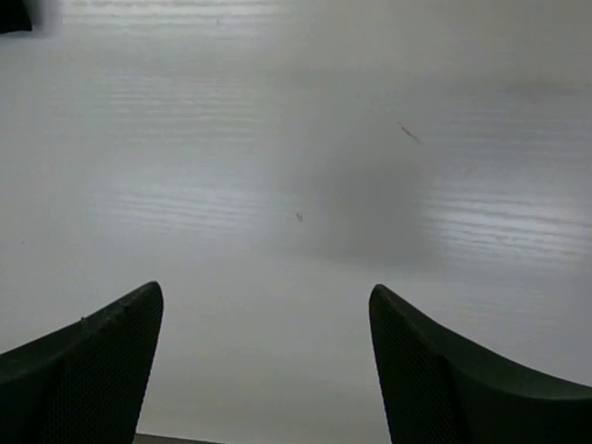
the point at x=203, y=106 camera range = 9 in.
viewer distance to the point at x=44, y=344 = 4 in.
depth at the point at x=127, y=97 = 9 in.
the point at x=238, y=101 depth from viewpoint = 9 in.
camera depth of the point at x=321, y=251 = 10 in.
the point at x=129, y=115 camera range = 9 in.
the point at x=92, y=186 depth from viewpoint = 10 in.
